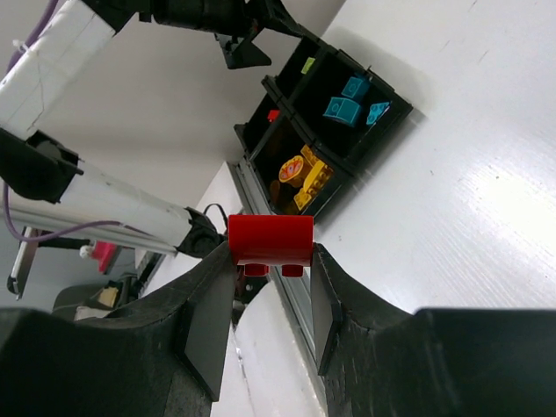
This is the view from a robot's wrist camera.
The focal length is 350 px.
Depth estimate for the red lego at (270, 240), please.
Looks like 5.0 in.
Give me the depth of the spot at pixel (76, 266).
It's roughly 103.4 in from the lens.
How much distance separates the camera from the spot at pixel (264, 319)?
Close to 23.3 in.
